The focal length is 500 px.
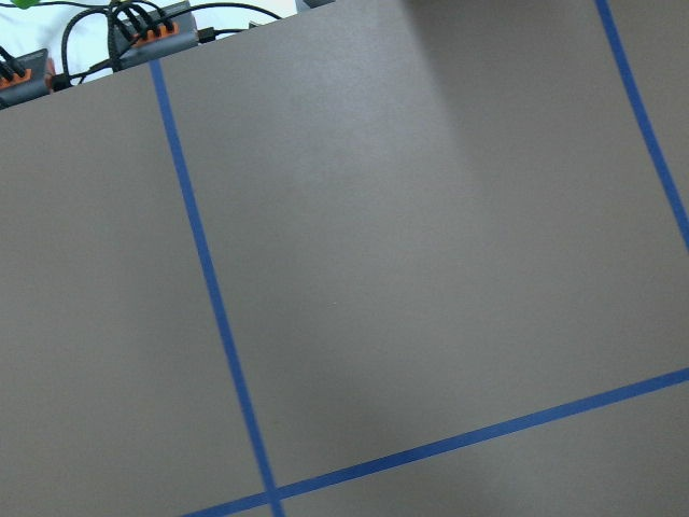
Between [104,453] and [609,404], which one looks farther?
[104,453]

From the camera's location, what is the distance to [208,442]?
16.74 inches

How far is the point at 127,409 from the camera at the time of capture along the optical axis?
0.434 metres

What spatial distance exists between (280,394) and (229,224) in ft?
0.506

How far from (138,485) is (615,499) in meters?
0.395

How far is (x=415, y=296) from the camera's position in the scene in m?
0.421

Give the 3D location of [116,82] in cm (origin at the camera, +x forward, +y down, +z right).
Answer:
(45.9, -16.2, -21.1)

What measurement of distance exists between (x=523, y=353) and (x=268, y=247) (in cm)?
23.3

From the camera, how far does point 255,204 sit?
0.439 metres

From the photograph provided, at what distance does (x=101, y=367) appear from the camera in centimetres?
43.9

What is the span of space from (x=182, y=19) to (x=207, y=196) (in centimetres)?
21.2

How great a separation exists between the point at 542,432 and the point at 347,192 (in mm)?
256

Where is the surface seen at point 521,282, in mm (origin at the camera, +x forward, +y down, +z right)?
(414, 22, 147)

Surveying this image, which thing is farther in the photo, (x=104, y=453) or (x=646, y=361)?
(x=104, y=453)

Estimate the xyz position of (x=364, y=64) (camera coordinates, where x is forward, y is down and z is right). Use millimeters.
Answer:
(441, -171, 17)

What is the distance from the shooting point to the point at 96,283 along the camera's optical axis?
0.446 metres

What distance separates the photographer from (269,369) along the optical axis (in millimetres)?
426

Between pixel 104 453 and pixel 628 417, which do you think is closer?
pixel 628 417

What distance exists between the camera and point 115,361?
43.8 cm

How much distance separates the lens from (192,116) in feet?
1.478

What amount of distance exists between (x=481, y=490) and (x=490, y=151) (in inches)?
11.09
